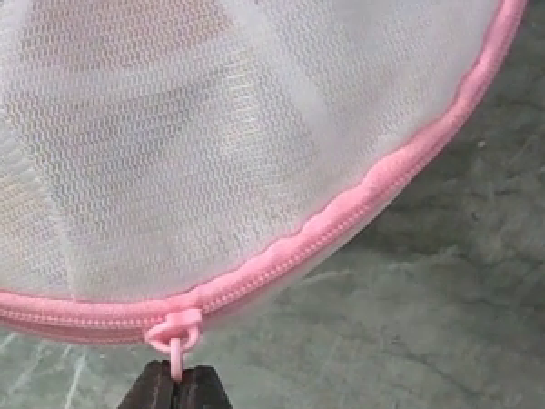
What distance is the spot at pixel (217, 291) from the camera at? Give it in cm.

13.4 cm or so.

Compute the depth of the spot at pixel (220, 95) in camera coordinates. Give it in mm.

About 132 mm from the camera.

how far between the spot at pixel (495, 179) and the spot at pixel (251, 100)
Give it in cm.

9.8 cm or so.

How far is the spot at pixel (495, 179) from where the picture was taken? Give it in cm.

I'd say 20.9 cm.

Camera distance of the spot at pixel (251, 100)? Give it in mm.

Roughly 133 mm from the viewpoint.

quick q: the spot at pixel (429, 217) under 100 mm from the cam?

No

